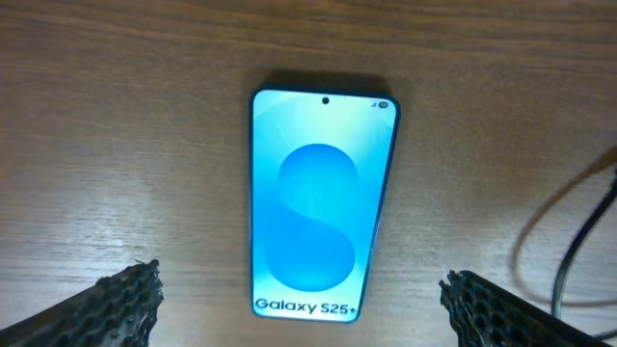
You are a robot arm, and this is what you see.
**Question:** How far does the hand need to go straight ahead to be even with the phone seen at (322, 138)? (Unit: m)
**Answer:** Approximately 0.086 m.

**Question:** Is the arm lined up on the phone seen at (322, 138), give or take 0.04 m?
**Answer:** yes

